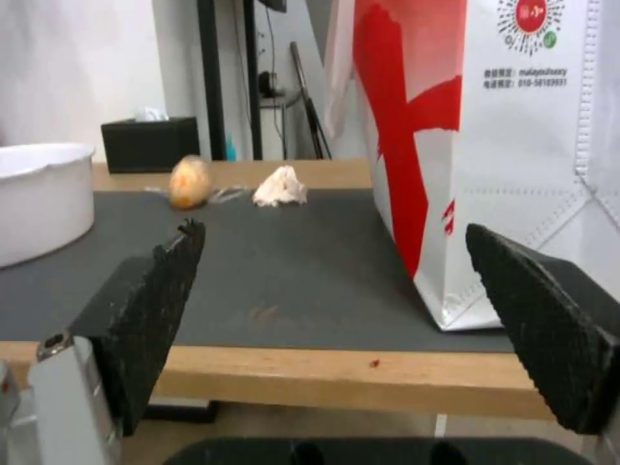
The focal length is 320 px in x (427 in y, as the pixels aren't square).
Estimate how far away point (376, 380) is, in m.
0.258
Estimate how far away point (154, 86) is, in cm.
87.9
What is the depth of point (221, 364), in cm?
27.0
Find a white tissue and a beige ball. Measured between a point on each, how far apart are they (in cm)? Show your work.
White tissue: pixel (281, 188), depth ≈ 59.4 cm
Beige ball: pixel (190, 188), depth ≈ 55.4 cm
Difference in the image plane ≈ 15.6 cm
Depth difference = 59.4 - 55.4 = 4.0 cm
Total distance = √(difference in the image plane² + depth difference²) = √(15.6² + 4.0²) = 16.1 cm
